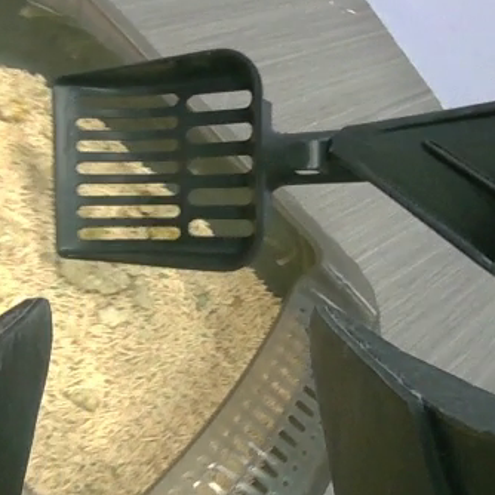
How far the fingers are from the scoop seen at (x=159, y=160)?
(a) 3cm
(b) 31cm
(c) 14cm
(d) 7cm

(c) 14cm

